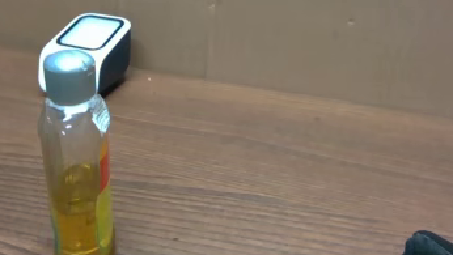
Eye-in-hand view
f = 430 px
Let me know the depth of the silver cap at <70, 77>. Answer in a sentence.
The depth at the silver cap at <70, 77> is 25.4 cm.
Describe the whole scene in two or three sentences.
A clear bottle partly filled with yellow liquid stands on the left side of a brown wood-grain surface, with a white and black device behind it. A plain brownish backdrop runs along the back, and part of a dark object shows at the lower right corner. The rest of the surface is mostly empty.
To grasp the silver cap at <70, 77>, what opening width is needed? Answer in a sentence.
The silver cap at <70, 77> is roughly 3.0 cm across.
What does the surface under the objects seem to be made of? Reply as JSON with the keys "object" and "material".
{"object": "surface", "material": "wood or wood-look laminate"}
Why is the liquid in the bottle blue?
The liquid in the bottle isn't blue; it's yellow.
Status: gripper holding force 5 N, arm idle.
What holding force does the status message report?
The status message reports a holding force of 5 N.
